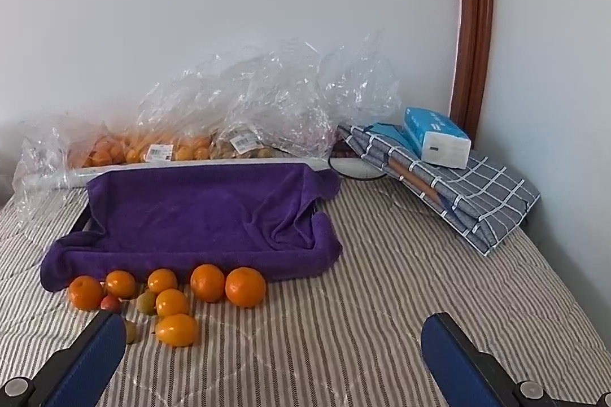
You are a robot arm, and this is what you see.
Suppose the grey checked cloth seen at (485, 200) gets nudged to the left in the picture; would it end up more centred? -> yes
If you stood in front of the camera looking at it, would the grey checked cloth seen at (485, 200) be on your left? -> yes
